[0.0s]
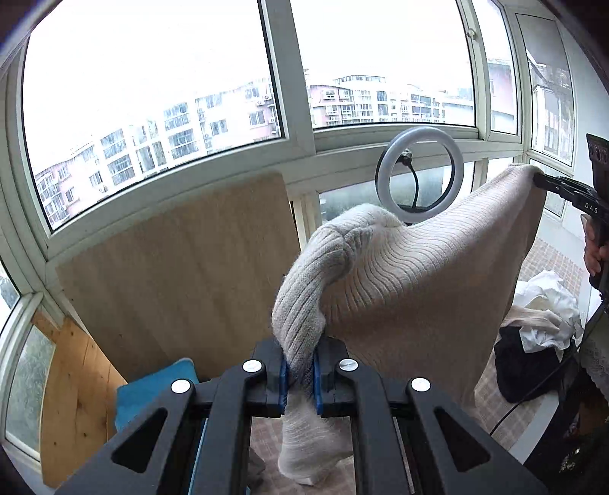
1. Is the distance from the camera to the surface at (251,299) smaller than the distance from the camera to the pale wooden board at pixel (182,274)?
no
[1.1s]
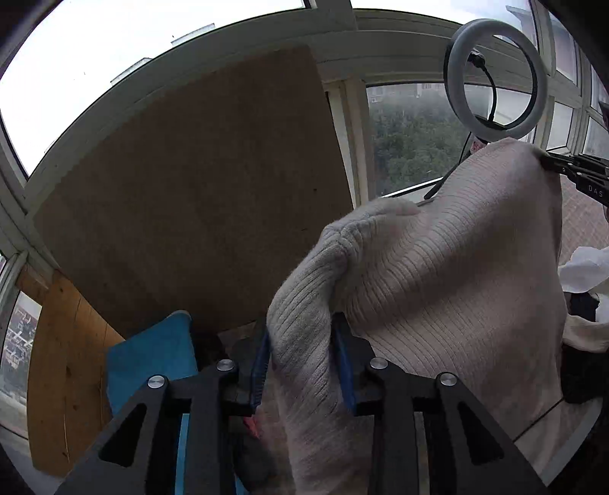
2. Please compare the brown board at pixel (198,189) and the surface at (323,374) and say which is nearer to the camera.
the surface at (323,374)
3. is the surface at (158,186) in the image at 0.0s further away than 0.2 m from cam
yes
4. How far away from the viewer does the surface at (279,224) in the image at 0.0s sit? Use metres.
0.465 m
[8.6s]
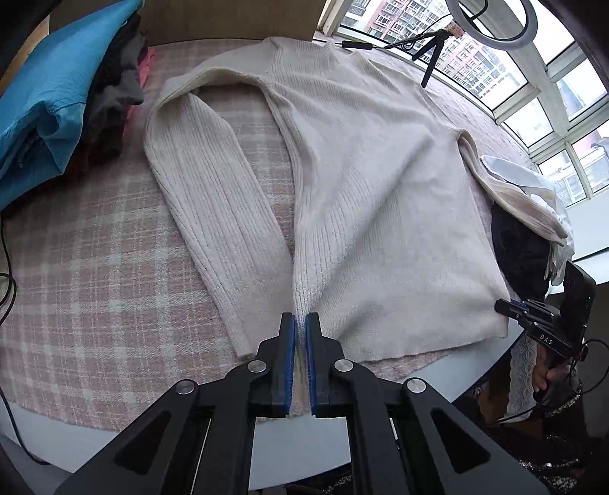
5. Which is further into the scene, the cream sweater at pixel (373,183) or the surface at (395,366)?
the cream sweater at pixel (373,183)
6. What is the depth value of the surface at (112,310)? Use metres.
0.134 m
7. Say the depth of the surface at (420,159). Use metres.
0.280 m
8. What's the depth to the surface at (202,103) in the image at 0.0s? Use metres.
0.356 m
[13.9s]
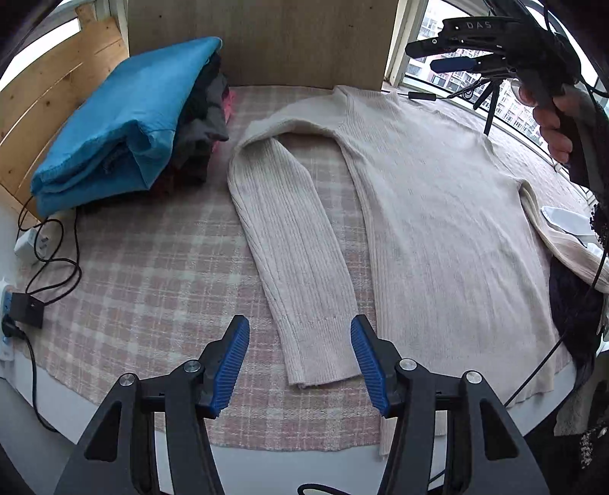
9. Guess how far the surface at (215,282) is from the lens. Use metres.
0.201 m
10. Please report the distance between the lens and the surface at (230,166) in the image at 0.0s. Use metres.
0.396 m
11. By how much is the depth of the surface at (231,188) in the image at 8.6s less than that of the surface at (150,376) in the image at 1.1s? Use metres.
0.090 m
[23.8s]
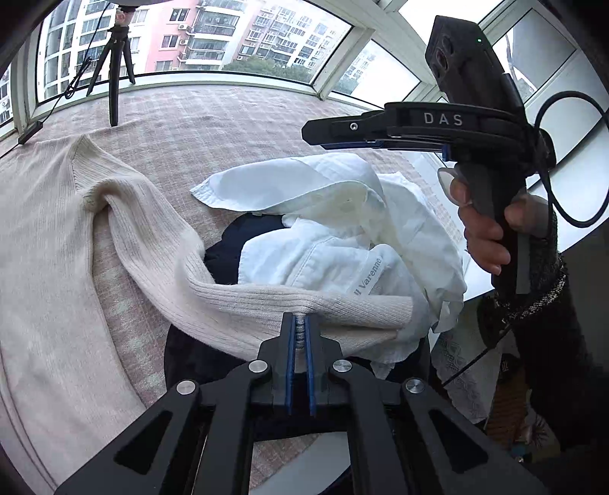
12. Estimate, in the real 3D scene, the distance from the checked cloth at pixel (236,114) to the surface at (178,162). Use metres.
0.215 m
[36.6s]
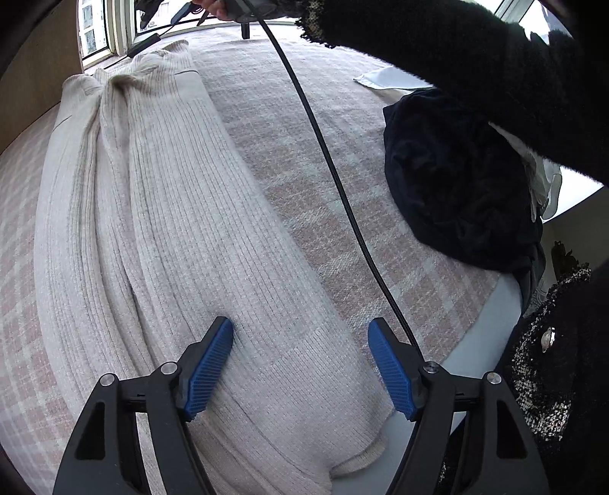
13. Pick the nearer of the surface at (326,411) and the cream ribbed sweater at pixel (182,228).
the surface at (326,411)
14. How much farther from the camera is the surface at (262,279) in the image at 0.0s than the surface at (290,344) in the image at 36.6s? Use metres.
0.335 m
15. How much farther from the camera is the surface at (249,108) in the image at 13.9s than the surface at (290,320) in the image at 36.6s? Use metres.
0.170 m
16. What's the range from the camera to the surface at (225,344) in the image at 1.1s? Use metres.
0.410 m
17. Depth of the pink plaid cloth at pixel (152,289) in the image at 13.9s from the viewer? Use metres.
0.192 m
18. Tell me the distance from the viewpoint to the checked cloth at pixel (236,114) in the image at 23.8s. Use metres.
0.443 m
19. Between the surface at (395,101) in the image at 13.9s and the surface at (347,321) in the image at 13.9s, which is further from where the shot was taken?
the surface at (395,101) in the image at 13.9s
